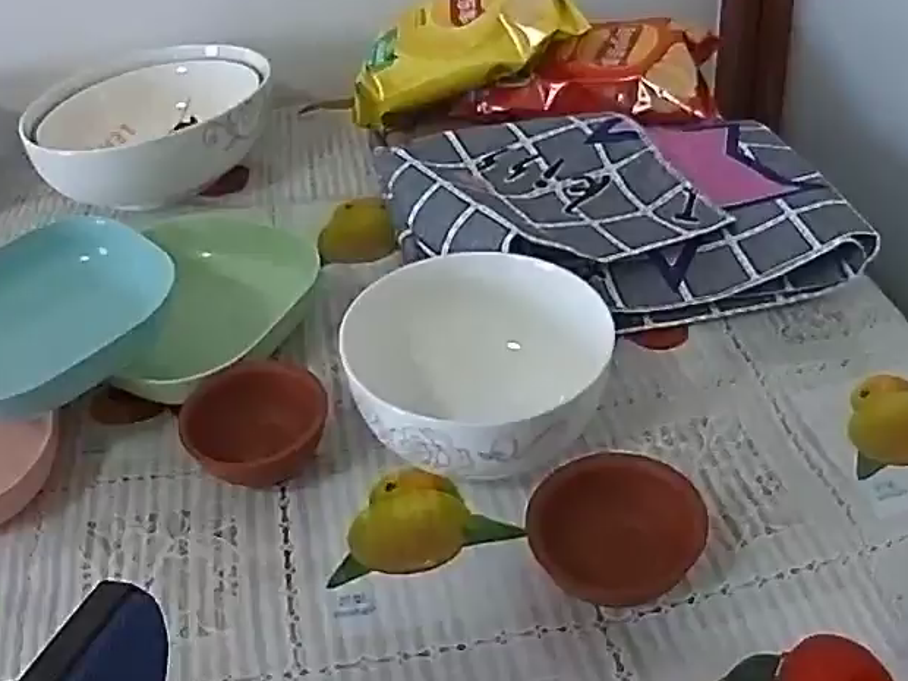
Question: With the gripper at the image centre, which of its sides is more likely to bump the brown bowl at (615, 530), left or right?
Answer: right

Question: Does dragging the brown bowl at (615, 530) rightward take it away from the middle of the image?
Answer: yes

